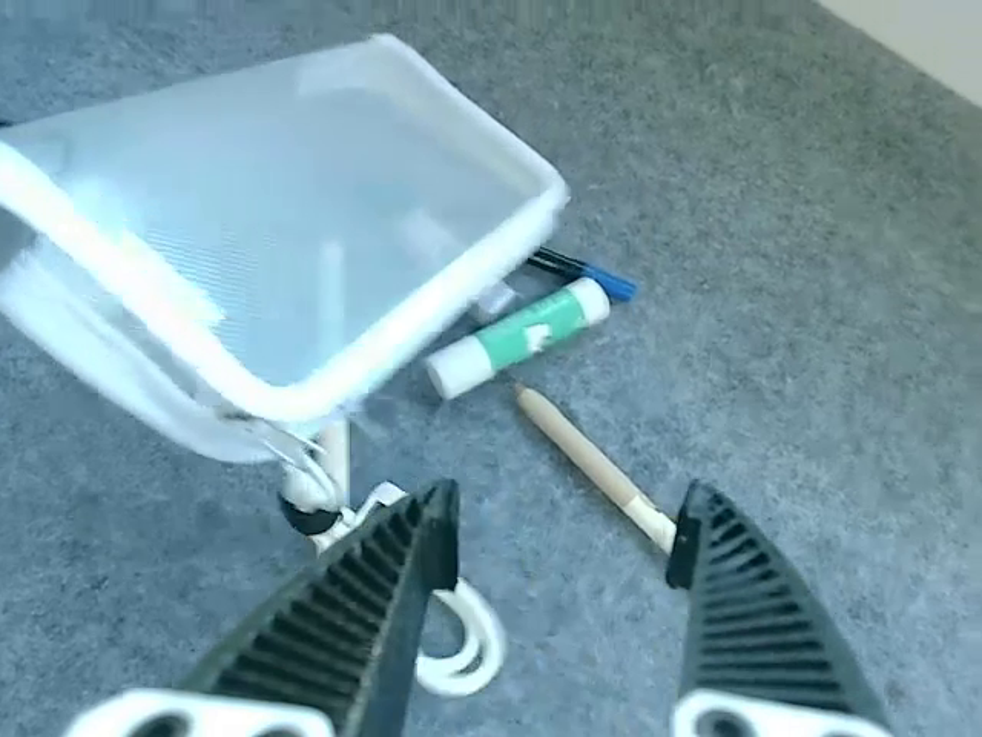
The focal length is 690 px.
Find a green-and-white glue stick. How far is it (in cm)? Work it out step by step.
Pixel: (468, 361)
Opposite edges: (432, 381), (604, 293)
Apparent span = sqrt((604 - 432)^2 + (381 - 293)^2) = 193 px
Physical span ≈ 8.6 cm
Depth = focal length * physical span / apparent span = 690 * 8.6 / 193 = 30.7 cm
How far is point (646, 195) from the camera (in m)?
0.353
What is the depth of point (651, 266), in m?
0.337
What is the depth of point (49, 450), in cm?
26.5
